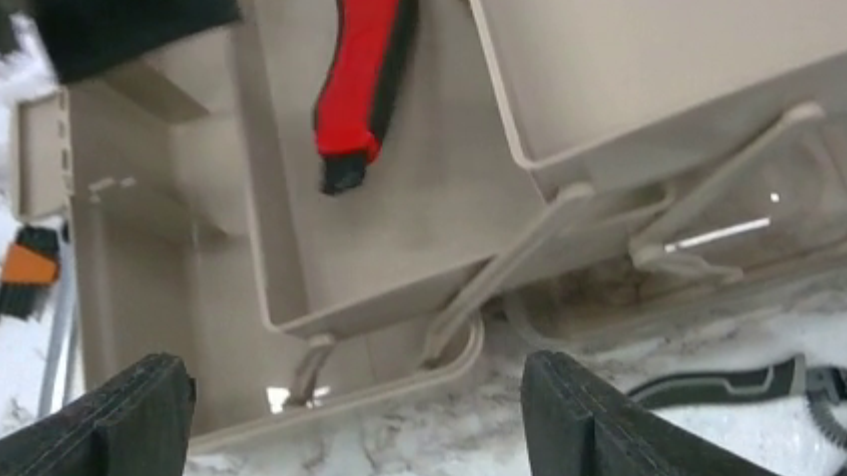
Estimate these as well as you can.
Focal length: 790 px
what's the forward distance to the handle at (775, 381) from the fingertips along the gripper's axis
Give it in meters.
~0.133 m
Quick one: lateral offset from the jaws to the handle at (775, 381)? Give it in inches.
right 8.1 in
